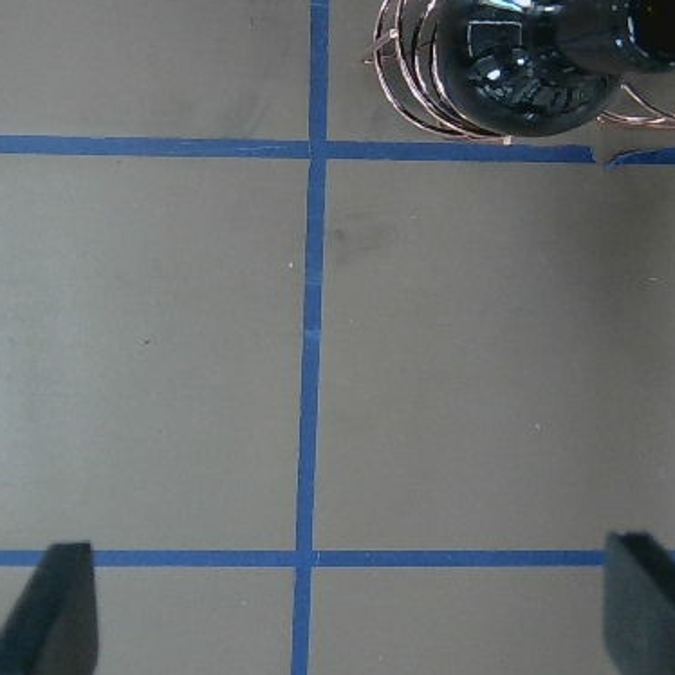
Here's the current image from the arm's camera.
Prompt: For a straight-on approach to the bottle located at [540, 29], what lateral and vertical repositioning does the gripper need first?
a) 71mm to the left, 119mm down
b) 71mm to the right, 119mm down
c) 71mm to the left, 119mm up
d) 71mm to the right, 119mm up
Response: d

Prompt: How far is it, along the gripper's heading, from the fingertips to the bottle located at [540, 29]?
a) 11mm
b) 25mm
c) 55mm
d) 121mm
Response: d

